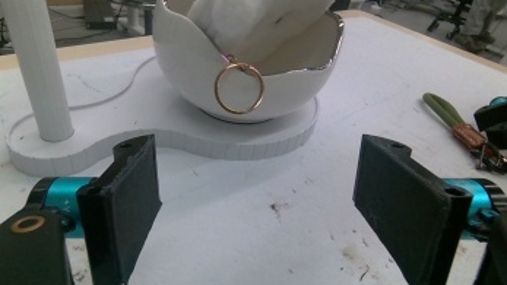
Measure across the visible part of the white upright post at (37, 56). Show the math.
Real span: about 1.9 cm
Opposite edges: (19, 61), (54, 52)
Apparent span = sqrt((54 - 19)^2 + (61 - 52)^2) = 36 px
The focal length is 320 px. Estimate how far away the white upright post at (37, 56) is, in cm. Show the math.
Depth = focal length * real span / apparent span = 320 * 1.9 / 36 = 16.9 cm
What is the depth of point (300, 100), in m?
0.217
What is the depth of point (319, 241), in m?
0.190
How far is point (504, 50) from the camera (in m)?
2.517
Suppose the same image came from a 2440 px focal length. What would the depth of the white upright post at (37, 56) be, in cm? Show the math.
Depth = focal length * real span / apparent span = 2440 * 1.9 / 36 = 128.8 cm
